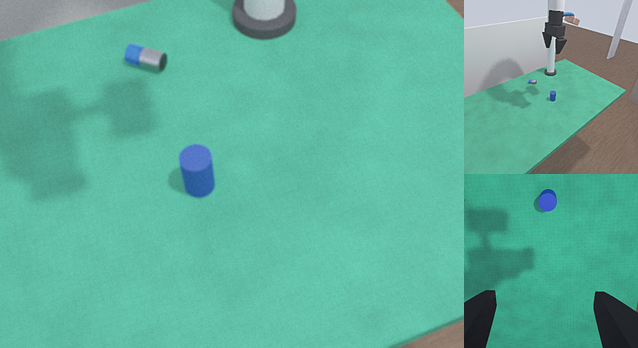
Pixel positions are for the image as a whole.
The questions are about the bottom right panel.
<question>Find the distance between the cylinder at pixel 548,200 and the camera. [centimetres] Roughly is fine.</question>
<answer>34 centimetres</answer>
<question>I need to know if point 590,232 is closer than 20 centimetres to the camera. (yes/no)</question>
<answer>no</answer>
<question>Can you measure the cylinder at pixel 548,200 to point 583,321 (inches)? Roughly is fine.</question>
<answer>15 inches</answer>
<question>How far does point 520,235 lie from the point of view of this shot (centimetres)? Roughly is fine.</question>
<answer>43 centimetres</answer>
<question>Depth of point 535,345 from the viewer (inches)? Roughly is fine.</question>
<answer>24 inches</answer>
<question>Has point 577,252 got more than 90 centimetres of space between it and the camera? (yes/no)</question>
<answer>no</answer>
